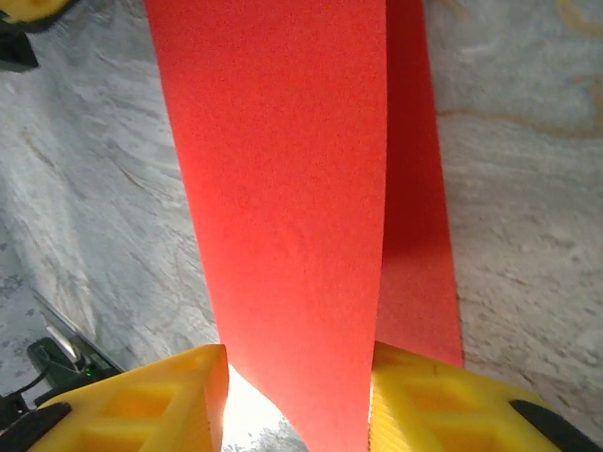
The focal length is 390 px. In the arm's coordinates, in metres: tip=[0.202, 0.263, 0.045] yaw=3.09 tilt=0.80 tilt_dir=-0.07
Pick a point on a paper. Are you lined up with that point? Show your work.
Paper: pixel (284, 173)
Where the gripper would land if lowered straight down: (359, 307)
Offset right in the picture ≈ -0.029 m
Offset up in the picture ≈ 0.034 m
Picture right, in the arm's axes = (cos(yaw), sin(yaw)) = (cos(3.09), sin(3.09)) = (-0.999, 0.052)
Picture up, in the arm's axes = (-sin(yaw), cos(yaw)) = (-0.052, -0.999)
Move = offset right * picture right + offset up * picture up = -0.029 * (-0.999, 0.052) + 0.034 * (-0.052, -0.999) = (0.027, -0.035) m
New position = tip + move = (0.202, 0.263) + (0.027, -0.035) = (0.229, 0.228) m
Distance to move = sqrt(0.027^2 + (-0.035)^2) = 0.044 m
Lined up (within 0.02 m)? 0.044 >= 0.02, so no
